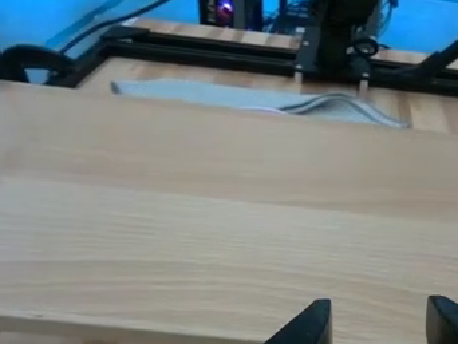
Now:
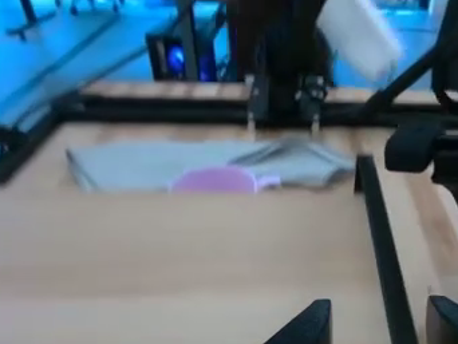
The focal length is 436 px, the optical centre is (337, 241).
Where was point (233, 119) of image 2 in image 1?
[279, 70]
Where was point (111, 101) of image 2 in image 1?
[158, 37]
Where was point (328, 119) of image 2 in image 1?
[377, 79]
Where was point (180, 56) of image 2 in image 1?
[228, 6]
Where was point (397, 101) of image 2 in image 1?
[450, 67]
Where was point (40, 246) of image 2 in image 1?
[82, 160]
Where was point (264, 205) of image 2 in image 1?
[313, 145]
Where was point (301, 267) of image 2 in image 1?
[349, 210]
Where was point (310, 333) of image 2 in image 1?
on the gripper
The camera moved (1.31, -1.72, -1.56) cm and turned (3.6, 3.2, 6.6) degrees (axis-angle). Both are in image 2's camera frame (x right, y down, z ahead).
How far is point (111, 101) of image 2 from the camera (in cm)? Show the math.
Same point in image 1: (158, 37)
Lens distortion: small
Corrected for the turn = (158, 37) rotated by (-3.6, -3.2, -6.6) degrees = (113, 88)
Parallax in y = 88 - 101 = -13 px
Pixels from centre = 88 - 241 = -153 px
Depth = (focal length · move down - pixels from centre · move ahead) / parallax = (436 · (-1.72) - (-153) · (-1.56)) / (-13) = (-749.92 - 238.68) / (-13) = -988.6 / (-13) = 76.0 cm
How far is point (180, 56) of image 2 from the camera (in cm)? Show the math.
Same point in image 1: (228, 6)
Lens distortion: small
Corrected for the turn = (228, 6) rotated by (-3.6, -3.2, -6.6) degrees = (181, 52)
Parallax in y = 52 - 56 = -4 px, too small to triangulate
Depth ≈ 241.1 cm
